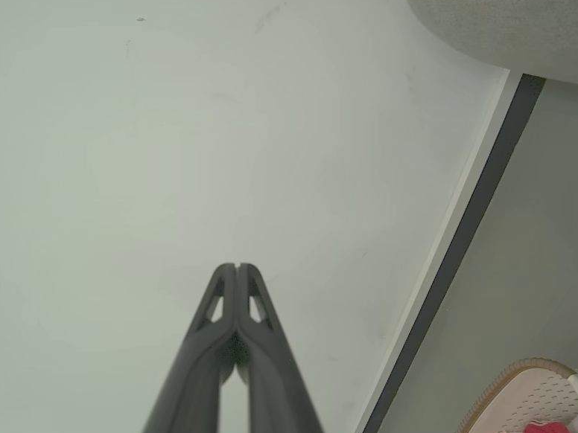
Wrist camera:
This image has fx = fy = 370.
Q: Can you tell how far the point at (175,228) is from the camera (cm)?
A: 61 centimeters.
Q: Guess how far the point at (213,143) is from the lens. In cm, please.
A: Close to 56 centimeters.
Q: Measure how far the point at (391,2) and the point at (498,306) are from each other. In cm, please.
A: I get 51 centimeters.
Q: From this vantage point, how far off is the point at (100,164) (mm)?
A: Roughly 538 millimeters from the viewpoint.
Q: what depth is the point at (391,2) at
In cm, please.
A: I'd estimate 52 centimeters.
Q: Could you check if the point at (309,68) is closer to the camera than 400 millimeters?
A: Nope.
